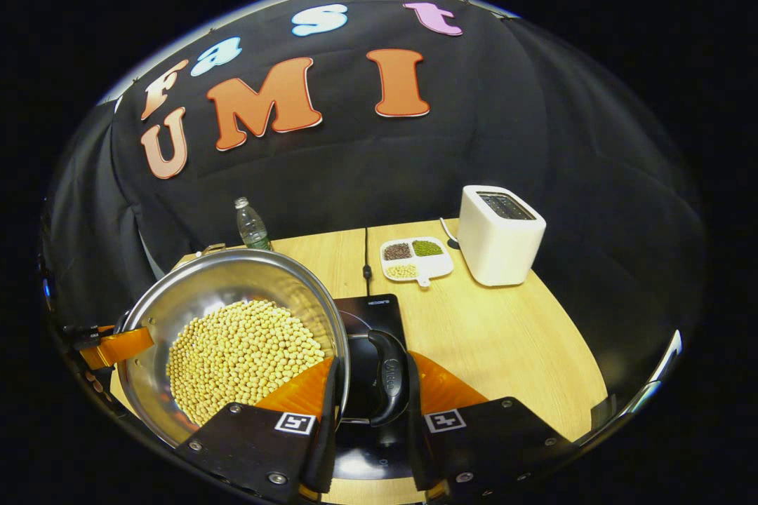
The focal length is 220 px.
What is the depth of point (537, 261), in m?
0.665
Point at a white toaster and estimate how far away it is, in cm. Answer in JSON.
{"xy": [499, 235], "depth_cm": 29.9}
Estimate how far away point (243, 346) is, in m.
0.183
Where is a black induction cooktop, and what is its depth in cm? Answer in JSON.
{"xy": [376, 315], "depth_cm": 32.1}
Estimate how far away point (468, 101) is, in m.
0.443
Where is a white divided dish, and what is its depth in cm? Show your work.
Position in the image: (416, 258)
Edges: (382, 267), (451, 258)
Apparent size = sqrt((451 - 382)**2 + (267 - 258)**2) = 70 px
Physical size ~ 15.0 cm
Depth = focal length * physical size / apparent size = 220 * 15.0 / 70 = 47.1 cm
